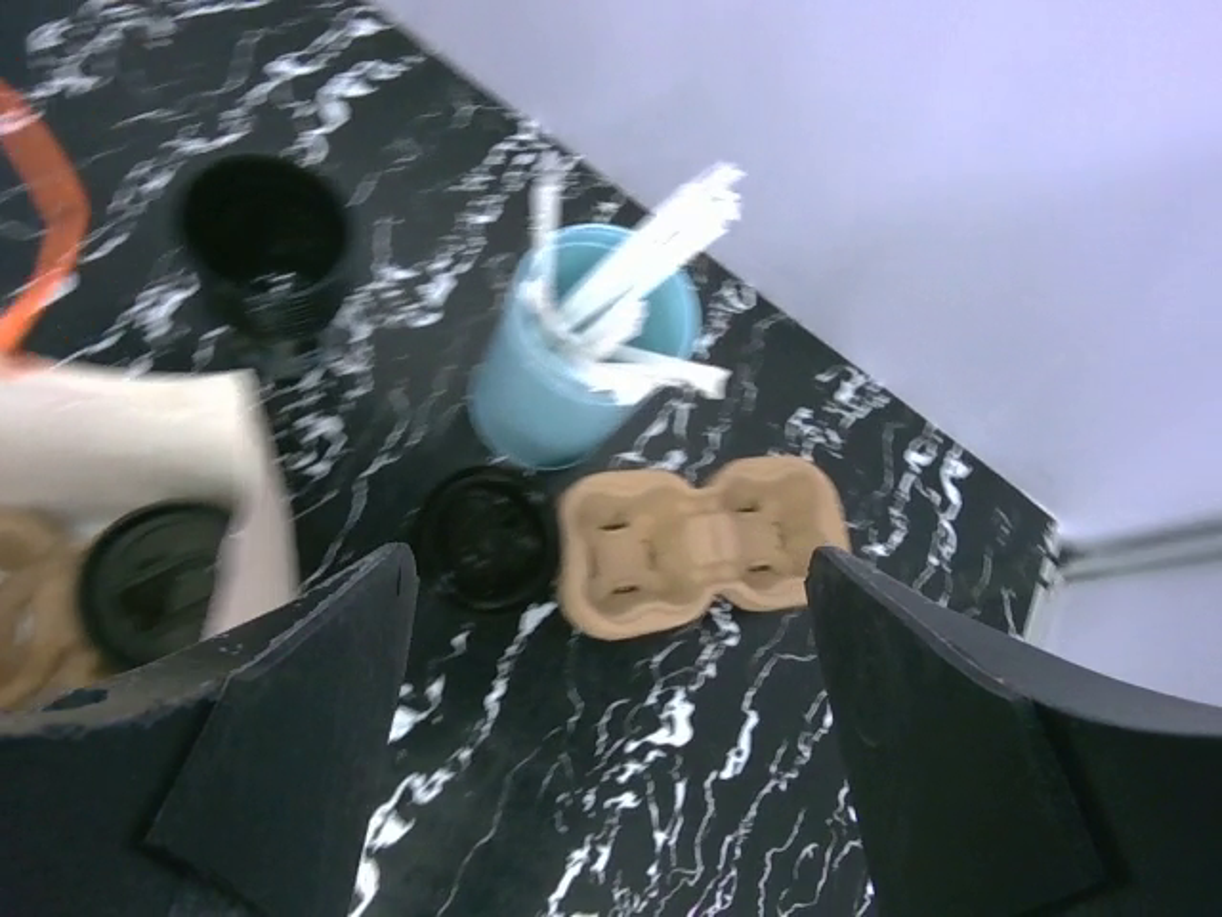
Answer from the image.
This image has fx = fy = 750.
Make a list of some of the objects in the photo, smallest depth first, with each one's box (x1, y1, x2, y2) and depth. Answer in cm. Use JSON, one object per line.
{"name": "black round lid", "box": [78, 502, 229, 667], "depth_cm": 33.0}
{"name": "white plastic stick", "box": [577, 363, 722, 405], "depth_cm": 35.2}
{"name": "white plastic stick", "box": [611, 346, 731, 399], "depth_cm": 36.8}
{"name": "tan plastic tray", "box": [0, 508, 107, 711], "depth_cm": 38.3}
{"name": "black cup", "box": [181, 155, 353, 374], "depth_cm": 44.9}
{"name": "light blue cup", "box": [470, 224, 701, 470], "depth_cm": 45.5}
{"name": "black round lid", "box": [411, 466, 559, 613], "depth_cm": 45.8}
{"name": "tan plastic tray", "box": [559, 457, 850, 640], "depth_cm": 52.9}

